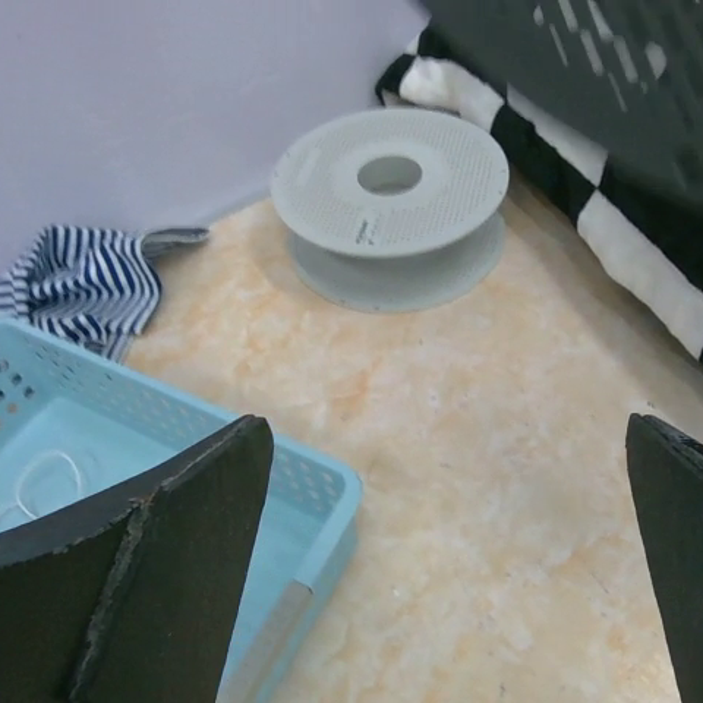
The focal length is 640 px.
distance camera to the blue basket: 14.3 inches
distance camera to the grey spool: 19.9 inches
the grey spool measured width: 7.1 inches
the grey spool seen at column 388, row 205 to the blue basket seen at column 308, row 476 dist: 9.4 inches
